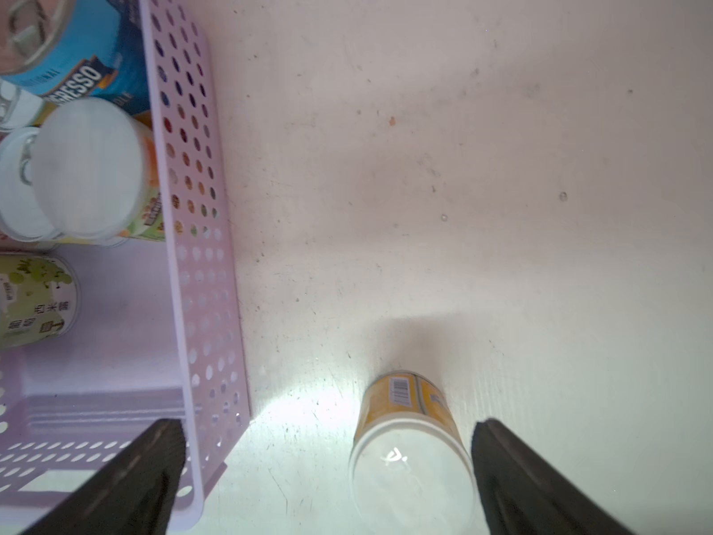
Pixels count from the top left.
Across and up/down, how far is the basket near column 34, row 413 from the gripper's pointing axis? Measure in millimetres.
The sideways and vertical offset from the gripper's axis to the basket near column 34, row 413 is 291 mm to the left and 160 mm down.
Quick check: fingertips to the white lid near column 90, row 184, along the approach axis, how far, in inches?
4.4 in forward.
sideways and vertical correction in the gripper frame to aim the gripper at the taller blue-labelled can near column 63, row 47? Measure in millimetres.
It's 139 mm to the left and 113 mm up in the gripper's frame.
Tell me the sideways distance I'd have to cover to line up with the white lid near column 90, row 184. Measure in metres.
Looks like 0.142 m to the left.
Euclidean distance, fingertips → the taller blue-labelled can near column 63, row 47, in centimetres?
roughly 21.5 cm
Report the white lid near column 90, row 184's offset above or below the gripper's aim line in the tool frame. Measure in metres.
The TCP, moving up or down in the gripper's frame to center on the white lid near column 90, row 184, needs to go 0.050 m up.
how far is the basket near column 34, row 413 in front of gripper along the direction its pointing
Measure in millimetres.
134 mm from the fingertips.
